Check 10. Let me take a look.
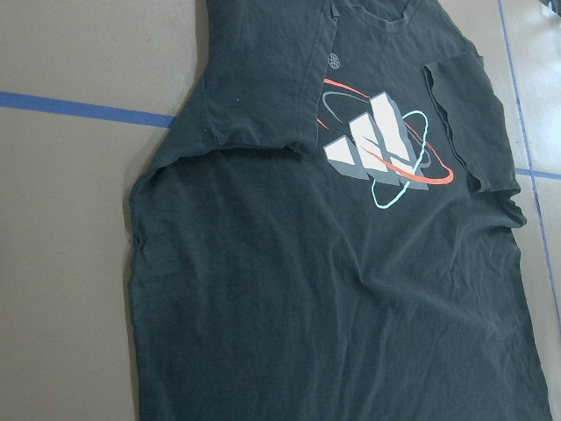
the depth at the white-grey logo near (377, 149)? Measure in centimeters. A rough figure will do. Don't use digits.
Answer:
forty-six centimetres
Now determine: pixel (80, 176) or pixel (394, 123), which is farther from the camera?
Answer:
pixel (394, 123)
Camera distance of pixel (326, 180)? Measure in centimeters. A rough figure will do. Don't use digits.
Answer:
forty centimetres
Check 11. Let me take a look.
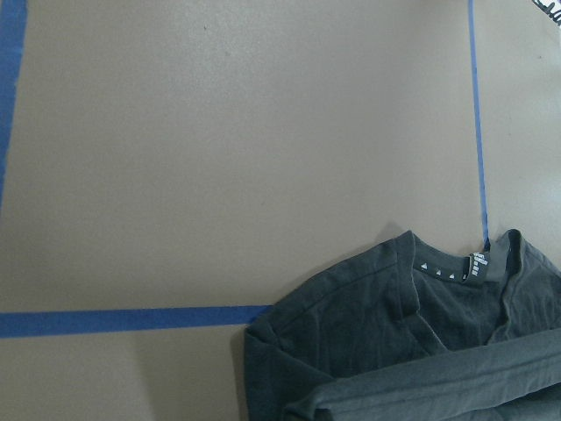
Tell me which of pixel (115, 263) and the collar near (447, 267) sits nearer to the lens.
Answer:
pixel (115, 263)
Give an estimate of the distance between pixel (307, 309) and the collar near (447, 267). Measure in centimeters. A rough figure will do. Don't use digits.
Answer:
sixteen centimetres
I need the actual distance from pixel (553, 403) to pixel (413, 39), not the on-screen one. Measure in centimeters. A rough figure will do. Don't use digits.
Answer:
thirty-five centimetres
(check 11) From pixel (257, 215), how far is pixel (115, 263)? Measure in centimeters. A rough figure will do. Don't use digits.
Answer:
eight centimetres
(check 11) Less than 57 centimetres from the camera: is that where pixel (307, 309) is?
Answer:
yes
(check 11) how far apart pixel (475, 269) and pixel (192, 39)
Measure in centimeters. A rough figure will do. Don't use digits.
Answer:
thirty centimetres
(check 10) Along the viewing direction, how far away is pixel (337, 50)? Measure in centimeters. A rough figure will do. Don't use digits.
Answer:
forty-five centimetres
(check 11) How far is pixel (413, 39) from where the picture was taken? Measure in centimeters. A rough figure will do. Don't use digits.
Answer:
thirty-six centimetres
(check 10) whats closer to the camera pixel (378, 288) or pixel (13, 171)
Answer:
pixel (13, 171)
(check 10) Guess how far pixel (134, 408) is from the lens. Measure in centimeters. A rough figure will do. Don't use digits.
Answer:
twenty-six centimetres
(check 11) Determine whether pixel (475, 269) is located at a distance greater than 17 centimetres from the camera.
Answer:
yes
